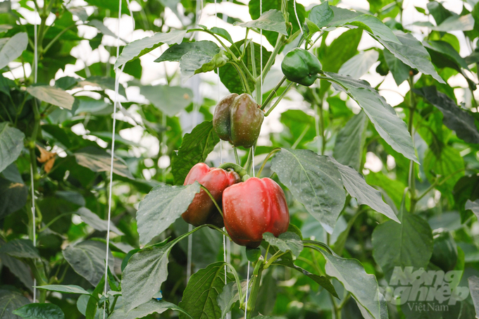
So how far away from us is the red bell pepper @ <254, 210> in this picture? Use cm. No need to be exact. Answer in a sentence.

Along the camera's viewing axis, the red bell pepper @ <254, 210> is 69 cm out.

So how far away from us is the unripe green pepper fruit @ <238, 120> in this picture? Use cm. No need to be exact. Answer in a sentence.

Along the camera's viewing axis, the unripe green pepper fruit @ <238, 120> is 72 cm out.

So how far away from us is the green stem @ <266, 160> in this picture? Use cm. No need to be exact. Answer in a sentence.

Along the camera's viewing axis, the green stem @ <266, 160> is 74 cm out.

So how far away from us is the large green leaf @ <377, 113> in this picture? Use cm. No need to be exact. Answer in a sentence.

Along the camera's viewing axis, the large green leaf @ <377, 113> is 70 cm out.

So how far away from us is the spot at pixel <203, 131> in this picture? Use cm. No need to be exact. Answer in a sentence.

Along the camera's viewing axis, the spot at pixel <203, 131> is 86 cm out.

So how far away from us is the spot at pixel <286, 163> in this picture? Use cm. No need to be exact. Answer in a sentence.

Along the camera's viewing axis, the spot at pixel <286, 163> is 70 cm out.

